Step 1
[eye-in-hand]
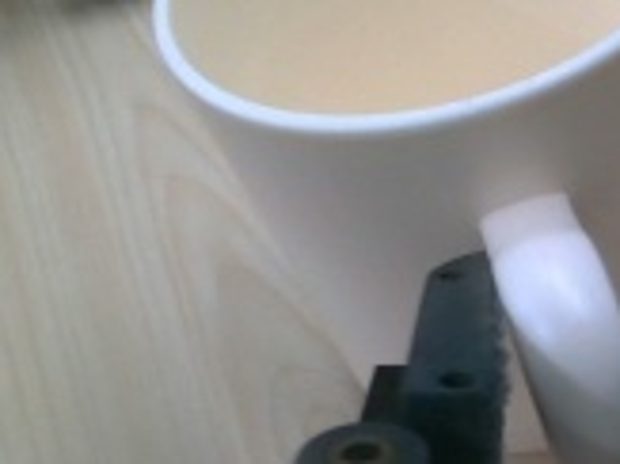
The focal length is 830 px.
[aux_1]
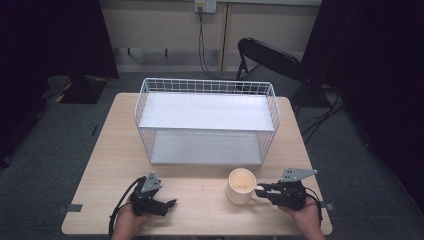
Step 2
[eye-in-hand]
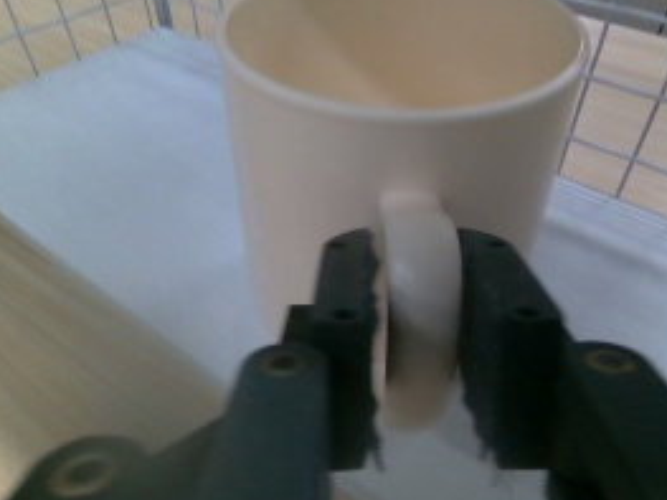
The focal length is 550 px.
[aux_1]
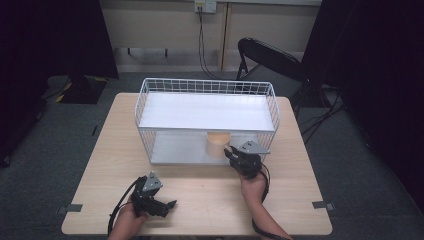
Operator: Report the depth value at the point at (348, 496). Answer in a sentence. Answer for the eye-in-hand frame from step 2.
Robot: I'd estimate 152 mm.
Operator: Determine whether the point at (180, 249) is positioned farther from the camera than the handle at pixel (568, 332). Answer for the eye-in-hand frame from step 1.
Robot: Yep
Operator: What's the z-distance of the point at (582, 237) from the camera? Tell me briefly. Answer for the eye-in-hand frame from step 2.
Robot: Around 202 mm.
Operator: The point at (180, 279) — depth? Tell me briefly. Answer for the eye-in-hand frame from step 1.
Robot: Somewhere near 220 mm.
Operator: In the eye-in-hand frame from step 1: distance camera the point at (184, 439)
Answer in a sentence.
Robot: I'd say 188 mm.
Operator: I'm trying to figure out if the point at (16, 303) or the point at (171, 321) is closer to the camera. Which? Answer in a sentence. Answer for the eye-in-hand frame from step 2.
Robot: The point at (171, 321) is closer.
